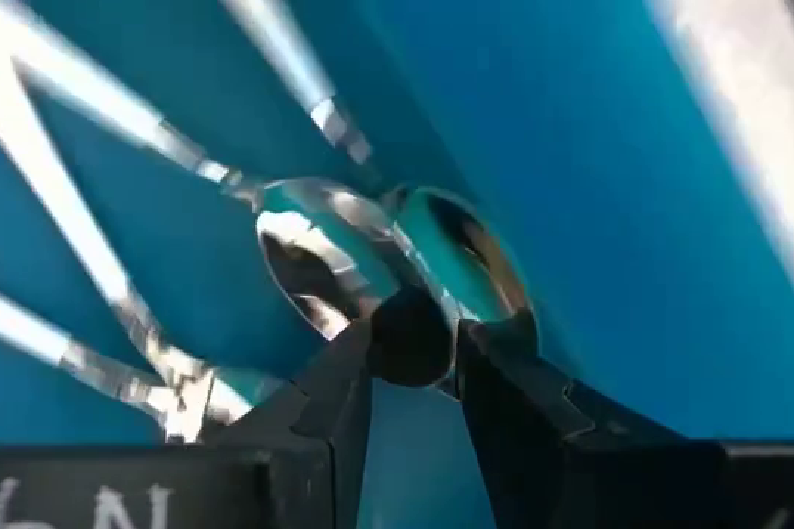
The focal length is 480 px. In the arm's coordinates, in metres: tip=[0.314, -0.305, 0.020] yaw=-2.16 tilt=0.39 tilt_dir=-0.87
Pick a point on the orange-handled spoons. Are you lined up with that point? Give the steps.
Orange-handled spoons: at (464, 257)
Where the gripper would land: (425, 342)
Offset right in the image ≈ 0.009 m
Offset up in the image ≈ 0.019 m
Image right, in the arm's axes = (cos(yaw), sin(yaw)) = (cos(-2.16), sin(-2.16)) = (-0.556, -0.831)
Image up, in the arm's axes = (-sin(yaw), cos(yaw)) = (0.831, -0.556)
Move = offset right × image right + offset up × image up = 0.009 × (-0.556, -0.831) + 0.019 × (0.831, -0.556) = (0.011, -0.018) m
New position = tip + move = (0.314, -0.305) + (0.011, -0.018) = (0.325, -0.323) m
Length of the move = √(0.011² + (-0.018)²) = 0.021 m
Lined up (within 0.02 m)? 0.021 ≥ 0.02, so no
